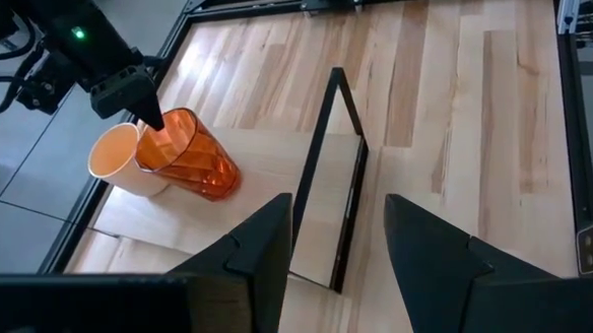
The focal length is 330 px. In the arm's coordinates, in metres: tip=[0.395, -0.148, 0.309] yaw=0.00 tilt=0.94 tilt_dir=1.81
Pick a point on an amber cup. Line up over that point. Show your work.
Amber cup: pixel (182, 154)
Spot straight below the gripper: (412, 312)
Error right in the image ≈ -0.220 m
Error up in the image ≈ 0.153 m
Image right, in the arm's axes = (cos(yaw), sin(yaw)) = (cos(0.00), sin(0.00)) = (1.000, 0.000)
Image up, in the arm's axes = (-sin(yaw), cos(yaw)) = (0.000, 1.000)
Move = error right × image right + error up × image up = -0.220 × (1.000, 0.000) + 0.153 × (0.000, 1.000) = (-0.220, 0.153) m
Target = tip + move = (0.395, -0.148) + (-0.220, 0.153) = (0.175, 0.005) m
Distance to move = √((-0.220)² + 0.153²) = 0.268 m
Already lined up (within 0.02 m)? 0.268 ≥ 0.02, so no
